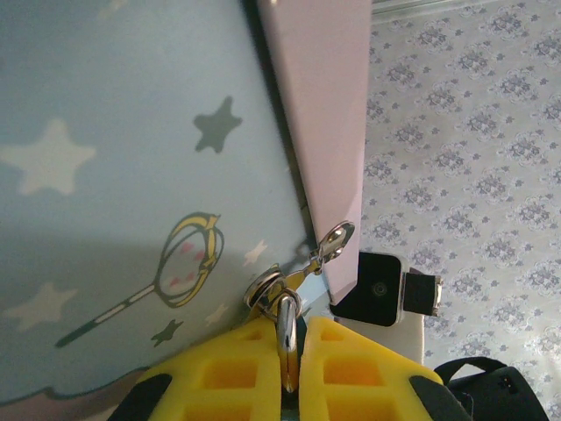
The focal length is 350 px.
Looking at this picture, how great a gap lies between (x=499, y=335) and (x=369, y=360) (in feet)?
2.25

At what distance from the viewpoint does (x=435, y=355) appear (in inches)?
24.75

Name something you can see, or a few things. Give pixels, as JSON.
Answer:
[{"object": "hasp", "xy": [326, 246]}]

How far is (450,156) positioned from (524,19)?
0.28 metres

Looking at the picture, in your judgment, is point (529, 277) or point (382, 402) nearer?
point (382, 402)

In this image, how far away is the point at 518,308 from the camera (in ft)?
2.01

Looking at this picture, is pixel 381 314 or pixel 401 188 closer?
pixel 381 314

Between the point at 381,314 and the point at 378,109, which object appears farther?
the point at 378,109

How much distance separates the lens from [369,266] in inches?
8.07

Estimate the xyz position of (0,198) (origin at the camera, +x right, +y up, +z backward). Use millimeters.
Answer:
(-30, 1, -36)

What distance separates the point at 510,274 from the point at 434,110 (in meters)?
0.33

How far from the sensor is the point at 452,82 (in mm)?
636

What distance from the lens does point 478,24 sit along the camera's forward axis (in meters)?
0.63

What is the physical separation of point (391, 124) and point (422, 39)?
17.3 centimetres

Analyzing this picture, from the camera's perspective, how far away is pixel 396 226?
64.4 cm

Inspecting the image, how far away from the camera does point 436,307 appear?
196mm

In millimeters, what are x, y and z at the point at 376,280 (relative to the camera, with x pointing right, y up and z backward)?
(54, -41, -202)

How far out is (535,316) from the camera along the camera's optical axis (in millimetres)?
608
